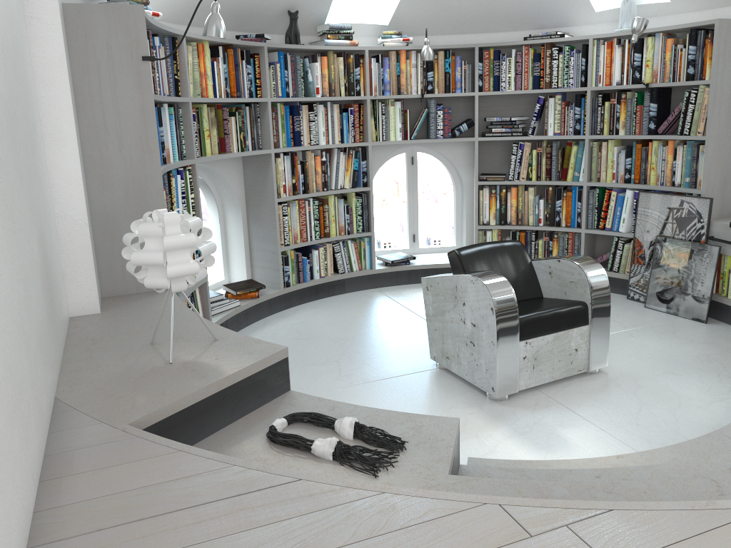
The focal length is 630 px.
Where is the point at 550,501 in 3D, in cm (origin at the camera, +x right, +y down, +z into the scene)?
(40, 54, 138)

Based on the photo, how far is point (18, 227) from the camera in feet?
5.56

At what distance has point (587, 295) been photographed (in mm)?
3559

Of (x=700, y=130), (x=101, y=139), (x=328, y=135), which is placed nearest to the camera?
(x=101, y=139)

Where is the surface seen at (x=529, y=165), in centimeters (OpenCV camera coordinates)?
(140, -77, 542)

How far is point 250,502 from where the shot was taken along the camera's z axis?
1413 mm

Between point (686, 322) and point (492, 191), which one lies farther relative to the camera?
point (492, 191)

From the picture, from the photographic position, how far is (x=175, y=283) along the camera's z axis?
2.25 meters

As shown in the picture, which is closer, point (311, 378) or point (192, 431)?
point (192, 431)

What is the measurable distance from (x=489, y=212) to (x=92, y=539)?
488cm

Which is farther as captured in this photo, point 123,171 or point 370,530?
point 123,171

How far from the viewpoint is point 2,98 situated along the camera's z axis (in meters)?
1.70

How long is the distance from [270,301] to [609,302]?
2.53 m

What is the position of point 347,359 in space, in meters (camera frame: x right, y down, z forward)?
(-0.12, 0.67, 4.02)

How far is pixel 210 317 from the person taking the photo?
4.24m

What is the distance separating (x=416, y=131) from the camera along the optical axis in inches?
215

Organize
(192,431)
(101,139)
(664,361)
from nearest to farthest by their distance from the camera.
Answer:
(192,431) < (101,139) < (664,361)

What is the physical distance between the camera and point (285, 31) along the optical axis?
5.12 meters

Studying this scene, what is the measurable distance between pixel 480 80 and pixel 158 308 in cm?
357

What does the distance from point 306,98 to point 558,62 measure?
2073 millimetres

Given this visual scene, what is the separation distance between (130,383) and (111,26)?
5.65ft

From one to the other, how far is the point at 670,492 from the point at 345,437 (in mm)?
940

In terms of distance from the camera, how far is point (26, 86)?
7.48 feet
